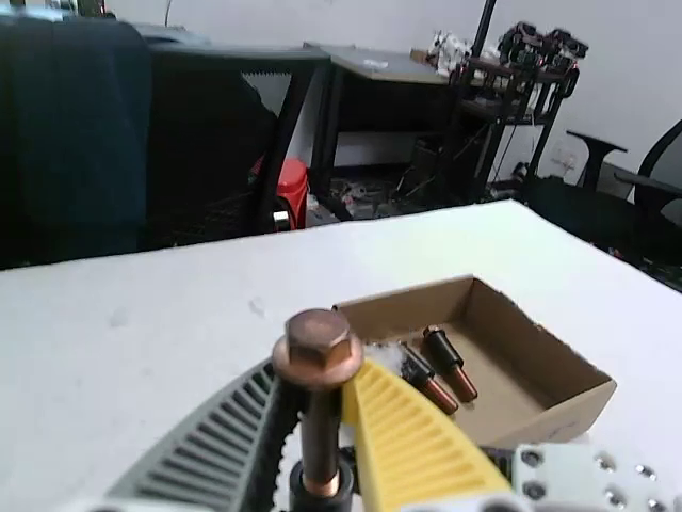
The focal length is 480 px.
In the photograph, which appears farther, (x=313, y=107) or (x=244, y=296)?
(x=313, y=107)

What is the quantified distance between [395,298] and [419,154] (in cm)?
205.1

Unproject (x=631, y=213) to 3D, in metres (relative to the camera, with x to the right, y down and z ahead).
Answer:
(0.923, -0.139, 1.543)

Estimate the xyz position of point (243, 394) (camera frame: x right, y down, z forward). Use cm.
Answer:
(-1.9, 2.7, 9.4)

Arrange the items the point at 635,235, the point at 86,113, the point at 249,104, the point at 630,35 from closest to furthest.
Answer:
the point at 86,113 → the point at 249,104 → the point at 635,235 → the point at 630,35

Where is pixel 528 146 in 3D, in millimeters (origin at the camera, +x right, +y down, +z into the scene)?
(942, -562, 2448)

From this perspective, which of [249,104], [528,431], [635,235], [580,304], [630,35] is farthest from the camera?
[630,35]

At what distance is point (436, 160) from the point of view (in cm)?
226.9

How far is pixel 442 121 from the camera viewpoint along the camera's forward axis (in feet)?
8.159

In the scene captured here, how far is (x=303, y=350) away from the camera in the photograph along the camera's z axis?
0.101 metres

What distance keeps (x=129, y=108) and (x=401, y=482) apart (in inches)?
18.94

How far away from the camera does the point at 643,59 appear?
2.060 metres

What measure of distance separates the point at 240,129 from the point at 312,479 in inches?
23.89

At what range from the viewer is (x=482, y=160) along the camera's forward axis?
2.119m

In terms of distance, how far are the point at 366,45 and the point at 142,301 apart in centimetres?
226.8

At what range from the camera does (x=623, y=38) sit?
6.936ft

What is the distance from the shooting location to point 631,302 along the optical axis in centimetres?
53.3

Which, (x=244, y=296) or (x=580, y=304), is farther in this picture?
(x=580, y=304)

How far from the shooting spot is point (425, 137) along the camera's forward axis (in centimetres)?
252.2

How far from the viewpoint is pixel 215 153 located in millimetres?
667

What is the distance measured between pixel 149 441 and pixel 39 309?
17.3 cm

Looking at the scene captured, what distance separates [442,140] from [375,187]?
40.0cm

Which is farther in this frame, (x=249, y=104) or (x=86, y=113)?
(x=249, y=104)
